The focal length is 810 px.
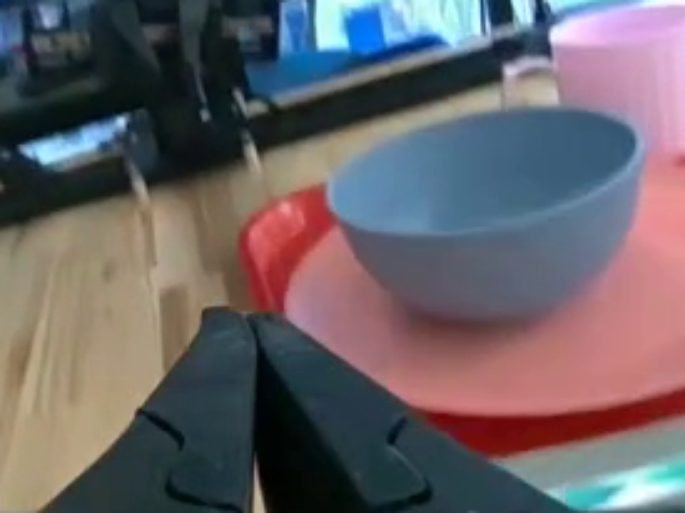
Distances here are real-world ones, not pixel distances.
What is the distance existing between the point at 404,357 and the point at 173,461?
0.34 metres

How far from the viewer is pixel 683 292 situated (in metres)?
0.42

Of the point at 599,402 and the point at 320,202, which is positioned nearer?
the point at 599,402

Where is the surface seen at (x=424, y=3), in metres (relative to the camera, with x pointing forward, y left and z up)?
(2.982, -0.284, 0.916)

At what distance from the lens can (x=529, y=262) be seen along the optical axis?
36.7 cm

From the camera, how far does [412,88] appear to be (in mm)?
805

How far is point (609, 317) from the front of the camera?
409 mm

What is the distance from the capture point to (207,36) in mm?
543

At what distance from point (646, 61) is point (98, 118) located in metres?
0.64

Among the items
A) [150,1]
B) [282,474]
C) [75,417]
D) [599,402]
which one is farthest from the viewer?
[150,1]

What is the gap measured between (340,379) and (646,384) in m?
0.28

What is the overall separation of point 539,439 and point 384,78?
21.65 inches

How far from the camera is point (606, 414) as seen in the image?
354 mm

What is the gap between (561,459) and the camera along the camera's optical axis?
321mm

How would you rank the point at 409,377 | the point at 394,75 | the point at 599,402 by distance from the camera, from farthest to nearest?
the point at 394,75, the point at 409,377, the point at 599,402

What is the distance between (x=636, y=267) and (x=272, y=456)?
38.3 centimetres

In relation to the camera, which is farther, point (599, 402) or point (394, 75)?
point (394, 75)

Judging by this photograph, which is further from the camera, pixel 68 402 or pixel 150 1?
pixel 150 1

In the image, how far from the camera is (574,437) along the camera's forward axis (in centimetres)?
34.2

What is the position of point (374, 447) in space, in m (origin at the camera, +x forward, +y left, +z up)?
(0.071, -0.002, -0.016)

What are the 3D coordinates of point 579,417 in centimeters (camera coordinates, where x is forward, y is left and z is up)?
(35.4, -9.2, -6.4)

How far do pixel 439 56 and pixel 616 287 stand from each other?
0.47 metres

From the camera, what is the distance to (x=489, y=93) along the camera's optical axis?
775mm
